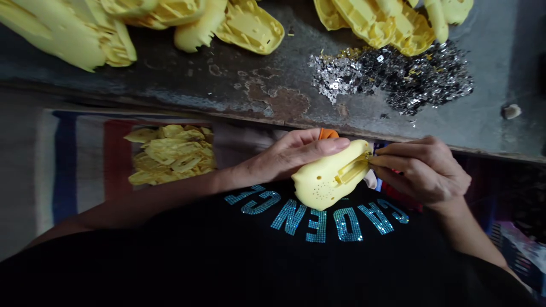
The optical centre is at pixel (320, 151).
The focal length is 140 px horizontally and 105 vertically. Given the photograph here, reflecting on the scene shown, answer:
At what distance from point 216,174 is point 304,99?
18.0 centimetres

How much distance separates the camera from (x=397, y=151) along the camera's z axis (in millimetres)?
136

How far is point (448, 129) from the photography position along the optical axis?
10.42 inches

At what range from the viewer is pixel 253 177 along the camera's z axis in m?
0.140

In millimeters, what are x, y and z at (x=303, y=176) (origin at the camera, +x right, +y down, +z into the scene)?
(-15, 29, 120)

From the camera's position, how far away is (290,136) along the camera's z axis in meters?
0.150

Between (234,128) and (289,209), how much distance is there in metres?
0.337

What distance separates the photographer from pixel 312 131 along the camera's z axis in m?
0.155

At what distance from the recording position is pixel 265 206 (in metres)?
0.123

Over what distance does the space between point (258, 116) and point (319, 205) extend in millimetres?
181

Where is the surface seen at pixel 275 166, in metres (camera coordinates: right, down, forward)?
(-0.042, 0.017, 0.131)

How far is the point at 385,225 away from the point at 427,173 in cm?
7.5

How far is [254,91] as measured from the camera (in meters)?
0.205

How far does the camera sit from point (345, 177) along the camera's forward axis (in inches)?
6.52

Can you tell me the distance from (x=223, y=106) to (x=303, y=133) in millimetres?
143

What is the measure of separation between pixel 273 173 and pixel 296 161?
0.029 meters

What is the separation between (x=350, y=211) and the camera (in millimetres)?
138

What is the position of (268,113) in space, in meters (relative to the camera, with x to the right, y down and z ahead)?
(-0.079, -0.077, 0.208)
